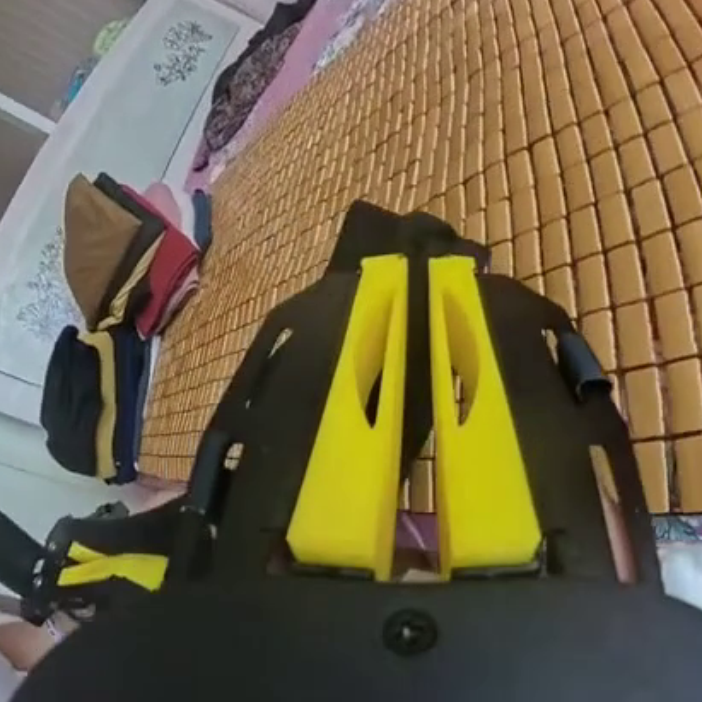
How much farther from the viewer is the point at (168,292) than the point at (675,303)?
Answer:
800 mm farther.
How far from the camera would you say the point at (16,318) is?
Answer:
1244 mm.
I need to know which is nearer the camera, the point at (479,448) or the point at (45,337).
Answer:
The point at (479,448) is the nearer one.
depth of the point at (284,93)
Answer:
The depth is 1069 mm.
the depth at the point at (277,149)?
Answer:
Maybe 920 mm.
